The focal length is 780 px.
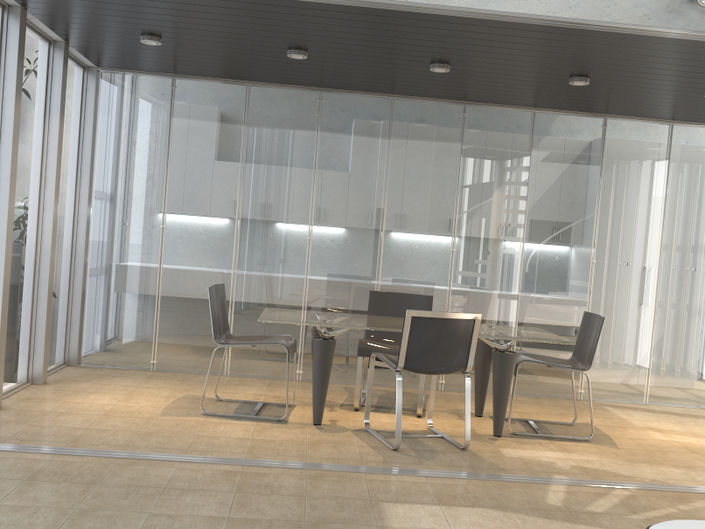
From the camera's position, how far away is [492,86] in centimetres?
639

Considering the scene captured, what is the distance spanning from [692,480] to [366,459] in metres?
2.06

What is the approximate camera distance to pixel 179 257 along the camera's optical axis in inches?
279

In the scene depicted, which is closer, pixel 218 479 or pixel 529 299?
pixel 218 479

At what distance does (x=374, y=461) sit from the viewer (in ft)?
15.5

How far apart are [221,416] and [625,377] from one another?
398 cm

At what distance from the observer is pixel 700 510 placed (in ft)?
14.0

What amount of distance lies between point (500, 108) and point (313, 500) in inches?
177

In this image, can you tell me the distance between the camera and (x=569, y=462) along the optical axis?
5057mm

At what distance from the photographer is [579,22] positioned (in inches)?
175

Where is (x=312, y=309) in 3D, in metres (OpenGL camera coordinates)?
(-0.37, -0.41, -7.15)

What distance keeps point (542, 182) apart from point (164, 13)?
384 cm

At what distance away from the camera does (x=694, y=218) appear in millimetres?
7349

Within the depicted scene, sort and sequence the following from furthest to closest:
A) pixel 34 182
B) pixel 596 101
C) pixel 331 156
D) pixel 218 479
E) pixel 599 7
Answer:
pixel 331 156
pixel 596 101
pixel 34 182
pixel 599 7
pixel 218 479

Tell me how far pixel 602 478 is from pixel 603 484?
153mm

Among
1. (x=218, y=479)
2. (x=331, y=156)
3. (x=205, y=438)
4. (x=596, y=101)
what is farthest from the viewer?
(x=331, y=156)

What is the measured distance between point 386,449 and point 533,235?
3.10 meters

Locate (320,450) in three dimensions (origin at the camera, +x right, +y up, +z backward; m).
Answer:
(-0.20, -1.17, -4.87)

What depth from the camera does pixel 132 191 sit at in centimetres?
705

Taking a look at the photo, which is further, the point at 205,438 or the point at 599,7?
the point at 205,438

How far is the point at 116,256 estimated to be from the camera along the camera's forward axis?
7.07 meters

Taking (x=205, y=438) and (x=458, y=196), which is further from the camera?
(x=458, y=196)

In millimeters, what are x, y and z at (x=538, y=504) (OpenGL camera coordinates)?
(994, -1286, -4130)
